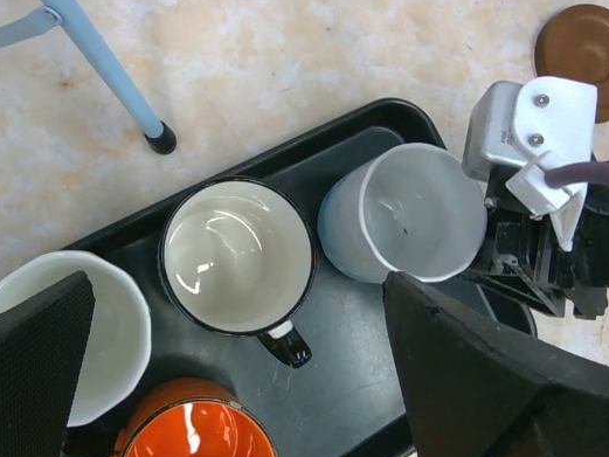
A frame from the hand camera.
how far away is the dark-rimmed mug located at 237,255 from the camera in this shot
Roughly is fine. Tell me briefly.
Answer: 37 cm.
how far away is pixel 144,150 from the camera in this shot
Roughly is fine. Tell me briefly.
Answer: 36 cm.
how far away is the black tray located at 341,326 from the camera in this shot
Roughly is fine. Tell me briefly.
Answer: 39 cm.
how far away is the orange mug located at 195,452 from the camera in this shot
Roughly is fine. Tell me briefly.
Answer: 34 cm.
